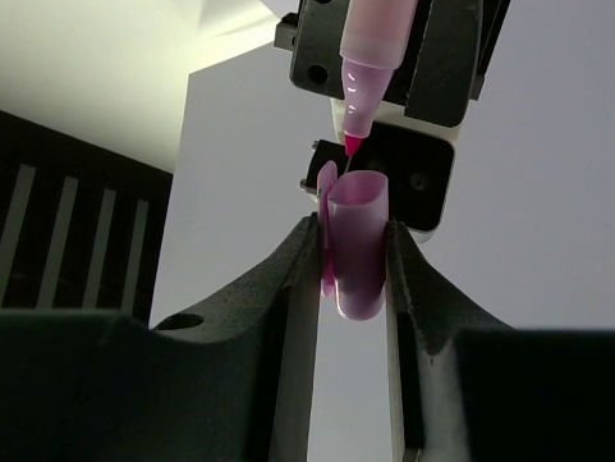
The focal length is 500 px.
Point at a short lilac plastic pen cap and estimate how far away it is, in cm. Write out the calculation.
Location: (357, 234)
Endpoints: (353, 172), (353, 319)
Size in pixels = 319 − 172 = 147 px
True size ≈ 4.3 cm
Distance from the camera = focal length × true size ÷ size in pixels = 500 × 4.3 ÷ 147 = 14.6 cm
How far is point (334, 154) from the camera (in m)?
0.21
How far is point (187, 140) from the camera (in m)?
1.03
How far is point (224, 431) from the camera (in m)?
0.06
